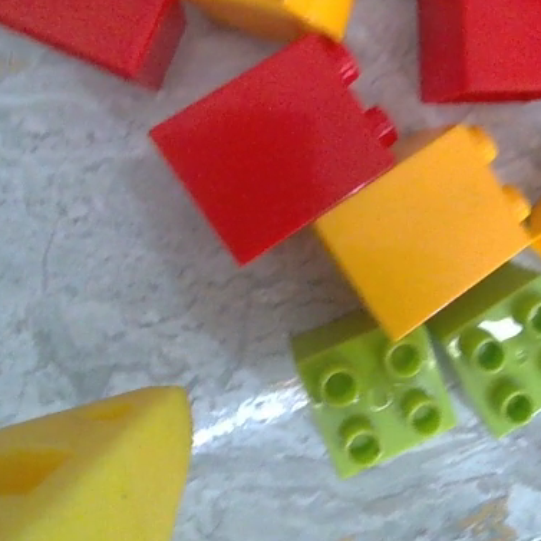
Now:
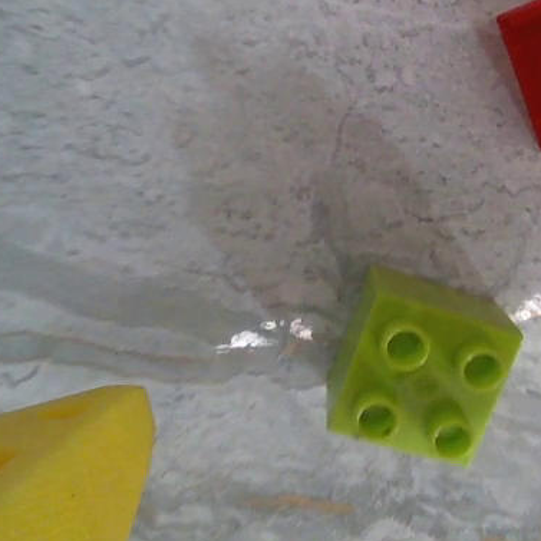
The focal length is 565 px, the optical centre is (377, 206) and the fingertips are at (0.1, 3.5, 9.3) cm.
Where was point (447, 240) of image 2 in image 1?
[171, 338]
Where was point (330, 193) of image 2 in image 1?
[48, 320]
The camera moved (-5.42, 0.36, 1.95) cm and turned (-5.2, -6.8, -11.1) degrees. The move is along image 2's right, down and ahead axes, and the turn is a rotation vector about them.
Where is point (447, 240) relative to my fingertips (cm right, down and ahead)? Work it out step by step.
Match in image 1: (171, 338)
Lens distortion: small
Without the rotation = (171, 338) rotated by (5.2, 6.8, 11.1) degrees = (231, 248)
Parallax in x = 231 - 447 = -216 px
Pixels from centre = 231 - 377 = -146 px
Depth = (focal length * move right - pixels from centre * move ahead) / parallax = (565 * (-5.42) - (-146) * 1.95) / (-216) = (-3062.3 - (-284.7)) / (-216) = -2777.6 / (-216) = 12.9 cm
Right of the camera = (x - centre x) * depth / focal length = (447 - 377) * 12.9 / 565 = 1.6 cm
Down from the camera = (y - centre y) * depth / focal length = (240 - 206) * 12.9 / 565 = 0.8 cm
From the fingertips = (right, down, depth) - fingertips = (1.6, 0.8, 12.9) - (0.1, 3.5, 9.3) = (1.5, -2.7, 3.6) cm
Would the fingertips close on that exact spot? no
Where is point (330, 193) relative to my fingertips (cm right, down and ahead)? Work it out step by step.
Match in image 1: (48, 320)
Lens distortion: small
Without the rotation = (48, 320) rotated by (5.2, 6.8, 11.1) degrees = (125, 208)
Parallax in x = 125 - 330 = -205 px
Pixels from centre = 125 - 377 = -252 px
Depth = (focal length * move right - pixels from centre * move ahead) / parallax = (565 * (-5.42) - (-252) * 1.95) / (-205) = (-3062.3 - (-491.4)) / (-205) = -2570.9 / (-205) = 12.5 cm
Right of the camera = (x - centre x) * depth / focal length = (330 - 377) * 12.5 / 565 = -1.0 cm
Down from the camera = (y - centre y) * depth / focal length = (193 - 206) * 12.5 / 565 = -0.3 cm
From the fingertips = (right, down, depth) - fingertips = (-1.0, -0.3, 12.5) - (0.1, 3.5, 9.3) = (-1.1, -3.8, 3.2) cm
Would the fingertips close on that exact spot? no
